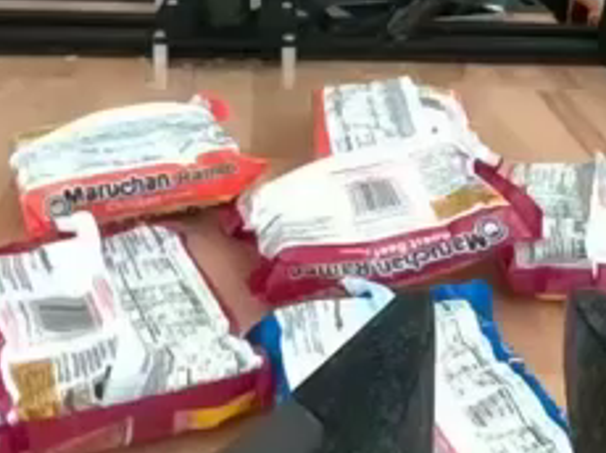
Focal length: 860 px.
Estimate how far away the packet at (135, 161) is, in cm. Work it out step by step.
Actual size ≈ 11.6 cm
Edge pixels: (17, 183), (235, 144)
Apparent size = √((235 − 17)² + (183 − 144)²) = 221 px
Distance from the camera = focal length × actual size ÷ apparent size = 860 × 11.6 ÷ 221 = 45.1 cm
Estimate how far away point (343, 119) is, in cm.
49.1
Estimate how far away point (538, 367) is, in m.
0.388
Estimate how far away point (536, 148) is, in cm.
62.6
